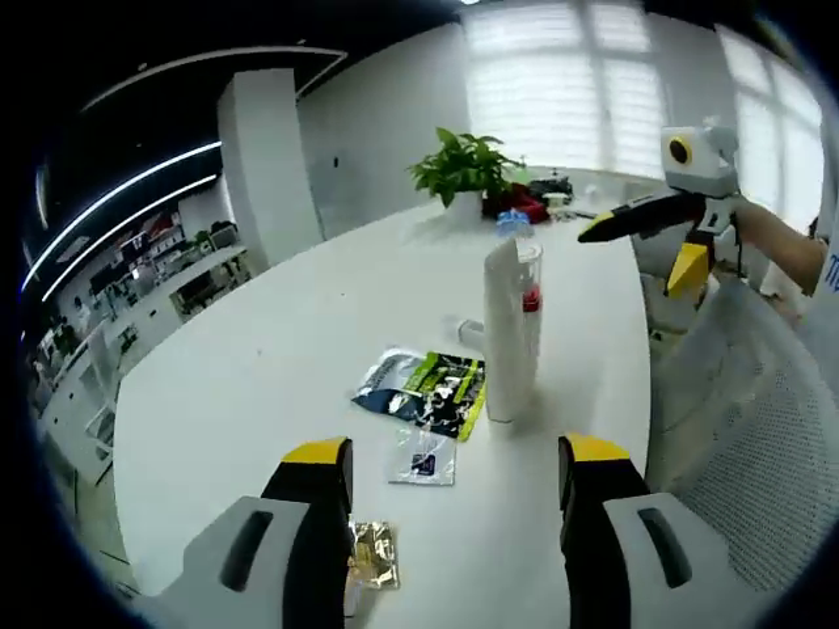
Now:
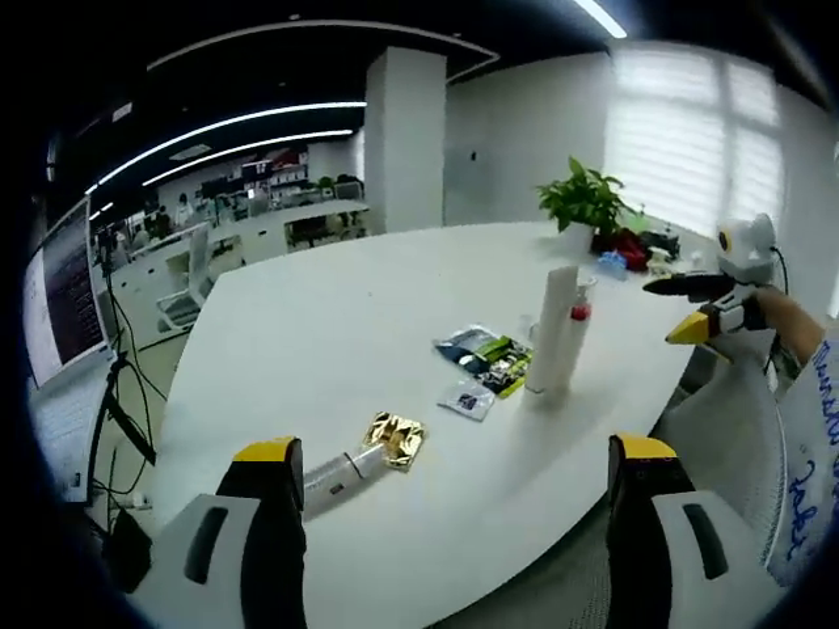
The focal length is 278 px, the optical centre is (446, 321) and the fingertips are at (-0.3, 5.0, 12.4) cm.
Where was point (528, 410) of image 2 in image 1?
[506, 447]
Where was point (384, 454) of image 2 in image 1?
[360, 578]
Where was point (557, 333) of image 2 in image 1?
[513, 337]
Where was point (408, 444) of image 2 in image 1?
[383, 554]
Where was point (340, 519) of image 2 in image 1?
out of view
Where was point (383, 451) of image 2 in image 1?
[356, 576]
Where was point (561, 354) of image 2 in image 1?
[522, 361]
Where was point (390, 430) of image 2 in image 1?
[352, 546]
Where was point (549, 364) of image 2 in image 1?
[513, 381]
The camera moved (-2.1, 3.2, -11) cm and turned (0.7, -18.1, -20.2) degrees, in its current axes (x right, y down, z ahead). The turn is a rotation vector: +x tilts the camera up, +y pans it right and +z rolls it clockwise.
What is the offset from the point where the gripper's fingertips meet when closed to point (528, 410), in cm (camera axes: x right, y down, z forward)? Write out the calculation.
Match in image 1: (506, 447)
Lens distortion: small
Without the rotation = (506, 447) rotated by (-0.7, 18.1, 20.2) degrees = (550, 495)
Parallax in y = 495 - 410 = 85 px
Pixels from centre = 495 - 321 = 174 px
Depth = (focal length · move down - pixels from centre · move ahead) / parallax = (278 · 3.2 - 174 · (-11)) / 85 = (889.6 - (-1914)) / 85 = 2803.6 / 85 = 33.0 cm
Right of the camera ≈ 10.4 cm
Down from the camera ≈ 11.3 cm
From the fingertips = (right, down, depth) - fingertips = (10.4, 11.3, 33.0) - (-0.3, 5.0, 12.4) = (10.7, 6.3, 20.6) cm
Between the fingers? no
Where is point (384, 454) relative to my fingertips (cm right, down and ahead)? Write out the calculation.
Match in image 1: (360, 578)
Lens distortion: too large to triangulate
Estimated depth ≈ 27.2 cm
Right of the camera ≈ -6.8 cm
Down from the camera ≈ 14.4 cm
From the fingertips = (right, down, depth) - fingertips = (-6.8, 14.4, 27.2) - (-0.3, 5.0, 12.4) = (-6.5, 9.4, 14.8) cm
Between the fingers? no
